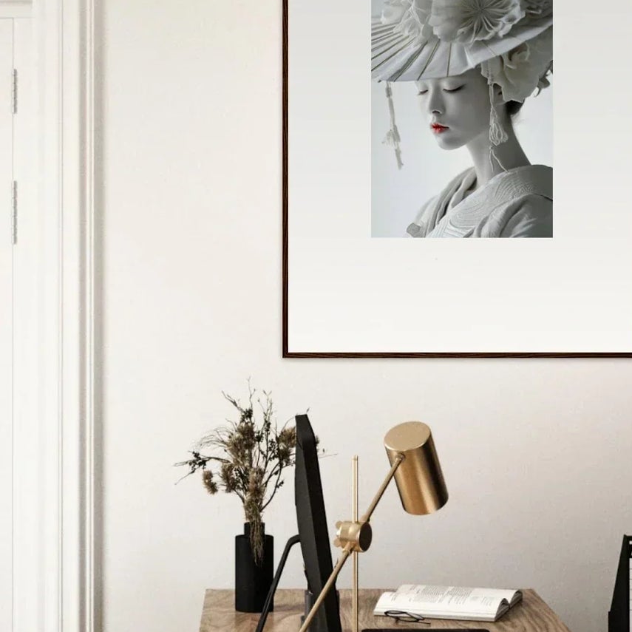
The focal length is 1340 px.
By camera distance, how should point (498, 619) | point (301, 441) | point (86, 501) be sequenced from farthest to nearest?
point (86, 501)
point (498, 619)
point (301, 441)

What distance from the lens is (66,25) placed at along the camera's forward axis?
3.93m

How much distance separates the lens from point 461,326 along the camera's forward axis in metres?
3.99

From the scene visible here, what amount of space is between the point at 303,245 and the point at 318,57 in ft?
1.83

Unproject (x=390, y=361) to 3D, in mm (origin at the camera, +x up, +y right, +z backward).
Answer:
(-135, 221, -3990)

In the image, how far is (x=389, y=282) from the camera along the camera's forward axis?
3984 mm

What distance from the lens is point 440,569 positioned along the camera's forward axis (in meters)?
3.99

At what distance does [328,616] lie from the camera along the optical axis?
2.56m

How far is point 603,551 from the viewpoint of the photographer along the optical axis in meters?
4.01

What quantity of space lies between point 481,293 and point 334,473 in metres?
0.69

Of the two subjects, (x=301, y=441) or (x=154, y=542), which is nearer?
(x=301, y=441)

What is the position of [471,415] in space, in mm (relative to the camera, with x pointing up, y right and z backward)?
(-299, 464, -4002)

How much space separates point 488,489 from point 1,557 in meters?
1.48

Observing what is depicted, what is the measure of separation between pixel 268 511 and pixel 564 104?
149cm

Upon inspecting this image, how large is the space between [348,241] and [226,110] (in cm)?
53

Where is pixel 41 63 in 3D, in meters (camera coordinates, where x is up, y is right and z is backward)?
(0.75, -0.82, -3.96)

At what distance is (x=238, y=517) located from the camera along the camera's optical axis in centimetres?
398

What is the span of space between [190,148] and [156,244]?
302 millimetres

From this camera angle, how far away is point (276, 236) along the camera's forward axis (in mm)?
3982

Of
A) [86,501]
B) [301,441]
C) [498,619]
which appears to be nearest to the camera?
[301,441]

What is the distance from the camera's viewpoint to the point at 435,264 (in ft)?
13.1

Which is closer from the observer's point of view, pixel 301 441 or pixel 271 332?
pixel 301 441
